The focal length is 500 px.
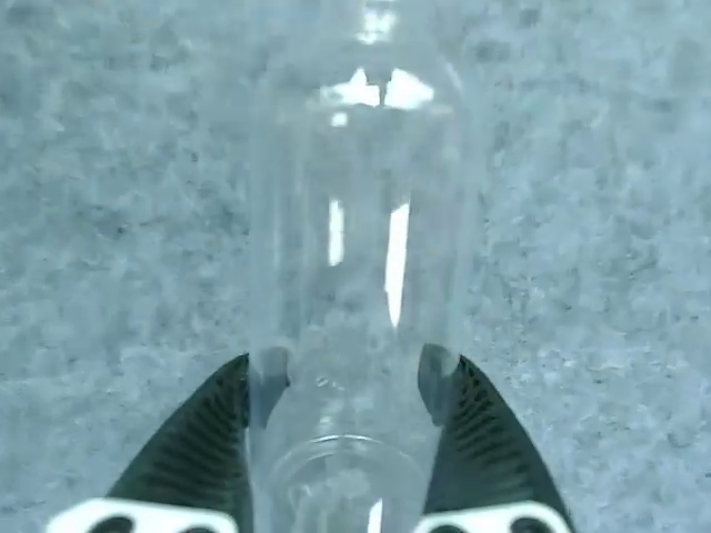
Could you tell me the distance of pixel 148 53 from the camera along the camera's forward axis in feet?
0.42

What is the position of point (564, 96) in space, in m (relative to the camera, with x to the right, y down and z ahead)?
(0.057, -0.050, 0.146)

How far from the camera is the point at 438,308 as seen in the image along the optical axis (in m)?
0.14

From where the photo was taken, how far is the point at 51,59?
4.95 inches

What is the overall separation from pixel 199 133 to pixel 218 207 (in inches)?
0.77

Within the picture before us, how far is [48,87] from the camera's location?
12.6cm

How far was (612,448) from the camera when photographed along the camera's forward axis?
6.46 inches

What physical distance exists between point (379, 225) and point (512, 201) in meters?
0.04

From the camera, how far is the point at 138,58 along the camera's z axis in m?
0.13

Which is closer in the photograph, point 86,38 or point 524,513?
point 524,513

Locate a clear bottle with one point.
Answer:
(356, 222)

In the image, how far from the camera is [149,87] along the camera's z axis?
0.426 ft

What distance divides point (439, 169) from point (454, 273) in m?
0.03

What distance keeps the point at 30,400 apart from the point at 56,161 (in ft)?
0.21

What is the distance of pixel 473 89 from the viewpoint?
0.14 meters

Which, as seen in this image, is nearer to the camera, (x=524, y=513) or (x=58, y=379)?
(x=524, y=513)

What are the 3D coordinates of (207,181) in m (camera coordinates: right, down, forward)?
(-0.043, -0.023, 0.135)
